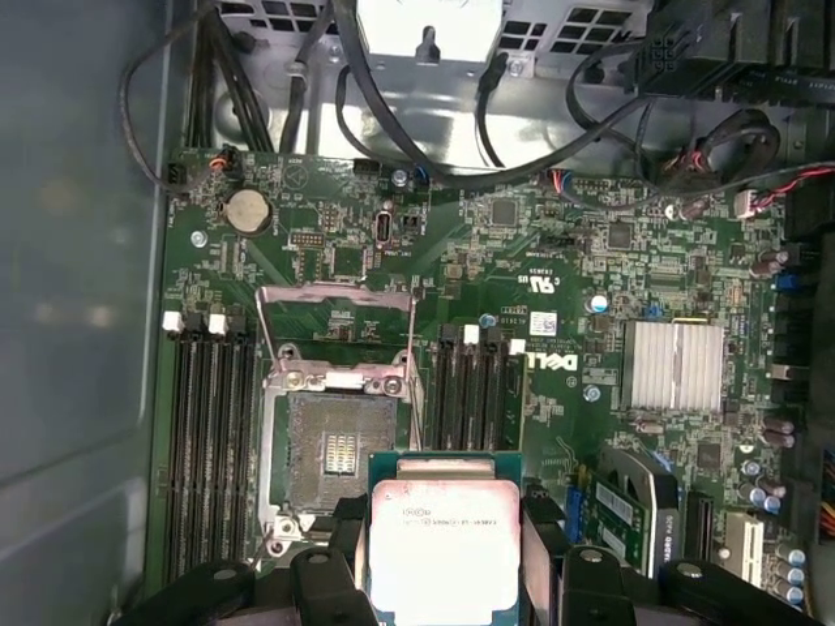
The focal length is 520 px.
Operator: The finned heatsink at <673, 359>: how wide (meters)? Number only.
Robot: 0.047
